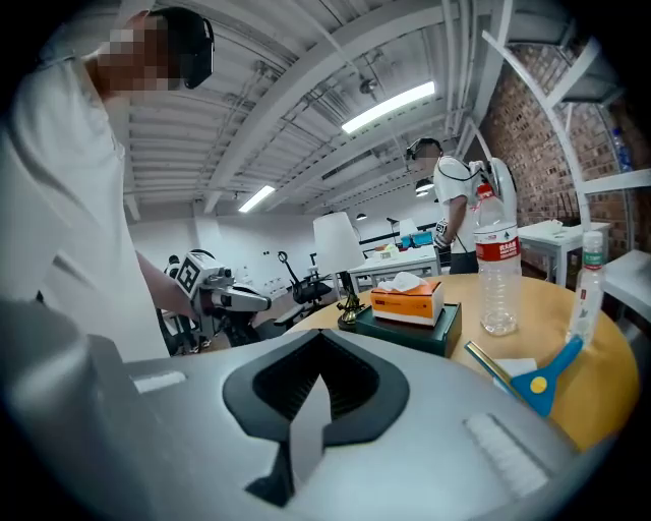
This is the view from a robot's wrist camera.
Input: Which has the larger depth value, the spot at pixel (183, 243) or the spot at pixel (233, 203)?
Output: the spot at pixel (233, 203)
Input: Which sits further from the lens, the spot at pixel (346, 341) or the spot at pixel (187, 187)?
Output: the spot at pixel (187, 187)
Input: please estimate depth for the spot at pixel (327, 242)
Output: 0.45 m
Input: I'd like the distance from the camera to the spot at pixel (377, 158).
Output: 2.99 m
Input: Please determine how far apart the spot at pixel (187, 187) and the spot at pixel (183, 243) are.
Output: 1.13 m
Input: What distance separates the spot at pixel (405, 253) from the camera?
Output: 1.44 m
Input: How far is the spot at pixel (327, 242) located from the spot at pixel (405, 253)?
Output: 1.27 m
